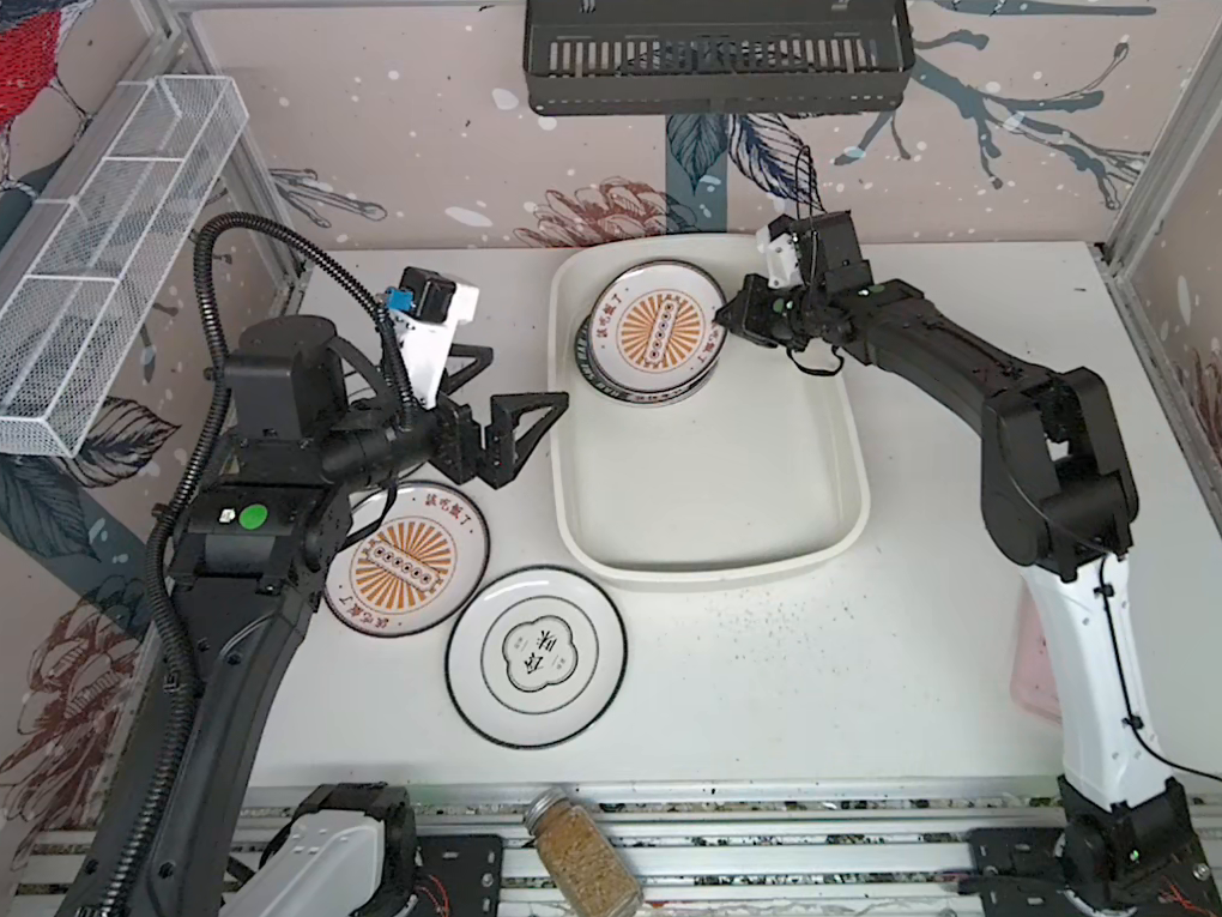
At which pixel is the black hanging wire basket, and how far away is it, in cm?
(846, 44), 96.1 cm
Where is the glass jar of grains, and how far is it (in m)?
(603, 891), 0.701 m
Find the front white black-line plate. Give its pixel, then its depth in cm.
(537, 656), 87.1 cm
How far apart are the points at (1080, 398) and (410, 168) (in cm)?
87.3
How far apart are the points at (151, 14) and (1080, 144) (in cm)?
112.9
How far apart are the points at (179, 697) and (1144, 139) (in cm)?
119.1
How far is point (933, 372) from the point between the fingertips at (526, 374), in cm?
33.2
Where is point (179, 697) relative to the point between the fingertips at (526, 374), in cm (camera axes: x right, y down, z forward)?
-13.3, 14.8, -26.5
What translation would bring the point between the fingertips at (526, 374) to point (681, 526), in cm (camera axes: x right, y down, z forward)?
13.0, 17.9, 25.2
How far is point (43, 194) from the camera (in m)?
0.79
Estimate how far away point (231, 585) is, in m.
0.47
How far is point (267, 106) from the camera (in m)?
1.07
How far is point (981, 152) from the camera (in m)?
1.16
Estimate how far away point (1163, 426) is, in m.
1.05
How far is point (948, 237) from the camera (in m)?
1.26
